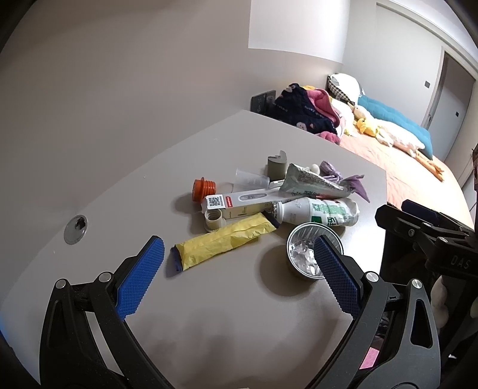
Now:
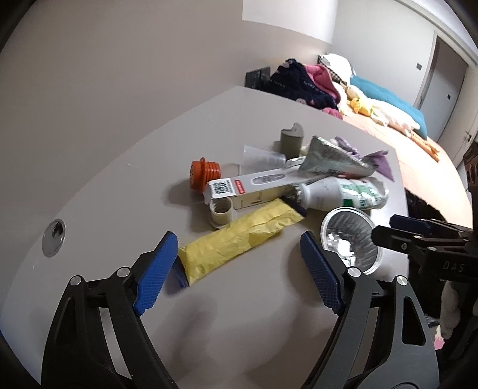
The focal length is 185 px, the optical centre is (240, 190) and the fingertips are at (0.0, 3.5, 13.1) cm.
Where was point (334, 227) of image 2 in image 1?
[305, 239]
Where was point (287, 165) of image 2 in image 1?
[270, 186]
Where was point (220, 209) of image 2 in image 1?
[212, 218]
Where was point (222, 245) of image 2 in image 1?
[210, 243]
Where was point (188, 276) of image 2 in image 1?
[183, 263]
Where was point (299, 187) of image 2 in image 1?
[276, 204]
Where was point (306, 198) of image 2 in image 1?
[280, 213]
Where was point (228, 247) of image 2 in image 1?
[215, 245]
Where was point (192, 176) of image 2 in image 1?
[194, 191]
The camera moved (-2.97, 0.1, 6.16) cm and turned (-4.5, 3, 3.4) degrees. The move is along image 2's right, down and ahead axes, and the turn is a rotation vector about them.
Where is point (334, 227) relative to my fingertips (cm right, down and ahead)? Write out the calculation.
Same point in image 1: (305, 239)
Lens distortion: too large to triangulate
Estimated depth ≈ 18.7 cm
Right of the camera ≈ 10.8 cm
Down from the camera ≈ 4.2 cm
Offset = (right, down, depth) - fingertips = (10.8, 4.2, 18.7) - (0.0, 3.5, 13.1) = (10.8, 0.7, 5.6) cm
Between the fingers? no
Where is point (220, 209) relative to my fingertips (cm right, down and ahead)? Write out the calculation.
Same point in image 1: (212, 218)
Lens distortion: too large to triangulate
Estimated depth ≈ 20.4 cm
Right of the camera = (x - centre x) * depth / focal length = (220 - 240) * 20.4 / 185 = -2.2 cm
Down from the camera = (y - centre y) * depth / focal length = (209 - 190) * 20.4 / 185 = 2.1 cm
Offset = (right, down, depth) - fingertips = (-2.2, 2.1, 20.4) - (0.0, 3.5, 13.1) = (-2.2, -1.4, 7.3) cm
Between the fingers? no
